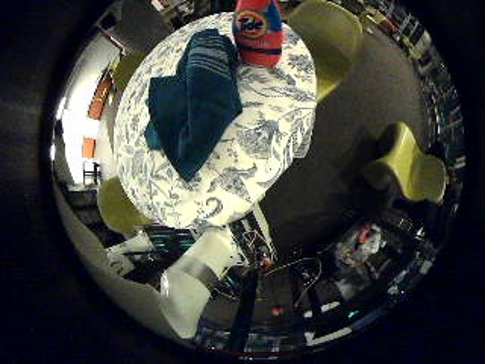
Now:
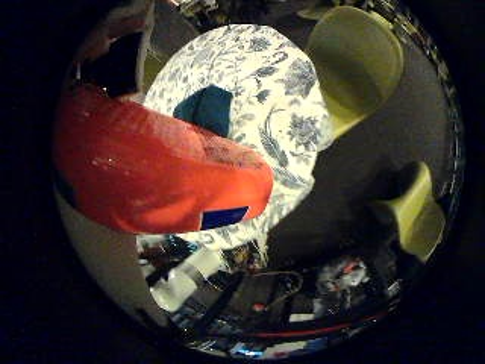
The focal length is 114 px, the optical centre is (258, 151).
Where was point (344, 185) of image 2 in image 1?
[333, 159]
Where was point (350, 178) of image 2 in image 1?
[336, 151]
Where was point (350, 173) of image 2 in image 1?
[335, 146]
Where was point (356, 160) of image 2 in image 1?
[338, 133]
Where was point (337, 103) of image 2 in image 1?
hidden
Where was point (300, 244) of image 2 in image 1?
[304, 229]
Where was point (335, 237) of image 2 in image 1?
[336, 213]
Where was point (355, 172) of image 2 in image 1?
[339, 145]
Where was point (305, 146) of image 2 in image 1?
[306, 70]
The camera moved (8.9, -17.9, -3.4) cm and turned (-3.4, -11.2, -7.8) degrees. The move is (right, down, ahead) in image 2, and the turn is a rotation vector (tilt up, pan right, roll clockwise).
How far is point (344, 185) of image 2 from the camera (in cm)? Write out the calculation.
Match in image 1: (333, 159)
Lens distortion: too large to triangulate
Depth by eye ≈ 84.0 cm
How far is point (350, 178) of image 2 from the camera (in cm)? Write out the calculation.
Match in image 1: (336, 151)
Lens distortion: too large to triangulate
Depth by eye ≈ 82.6 cm
